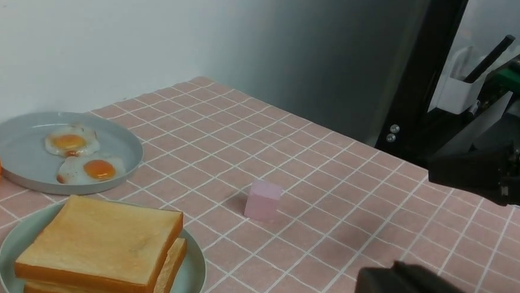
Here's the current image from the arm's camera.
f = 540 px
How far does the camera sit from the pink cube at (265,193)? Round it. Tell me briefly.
The pink cube at (265,193) lies at roughly 65cm from the camera.
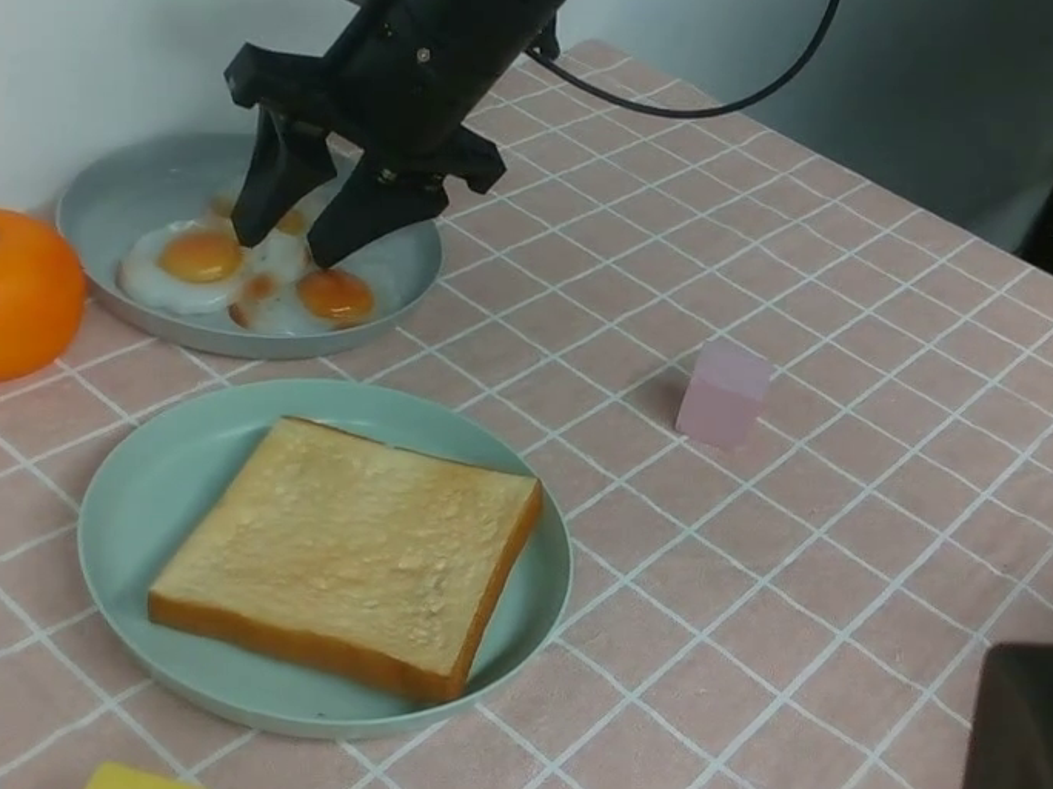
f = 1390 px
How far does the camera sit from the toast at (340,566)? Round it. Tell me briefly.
The toast at (340,566) lies at roughly 53cm from the camera.
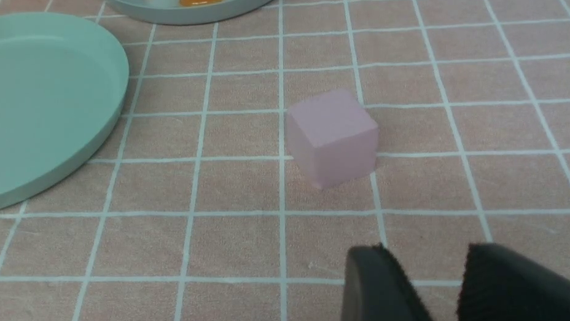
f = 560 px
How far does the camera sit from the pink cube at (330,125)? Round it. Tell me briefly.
The pink cube at (330,125) lies at roughly 28cm from the camera.
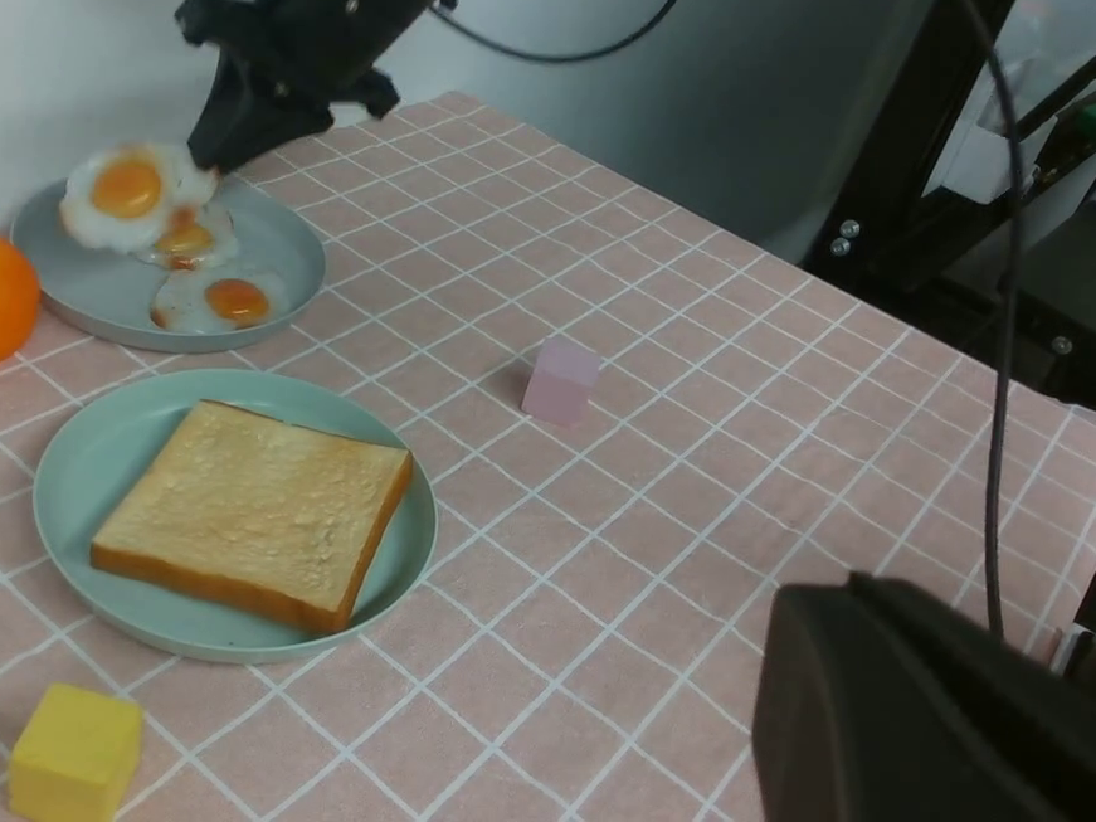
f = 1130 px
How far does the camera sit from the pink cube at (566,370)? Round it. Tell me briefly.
The pink cube at (566,370) lies at roughly 69cm from the camera.
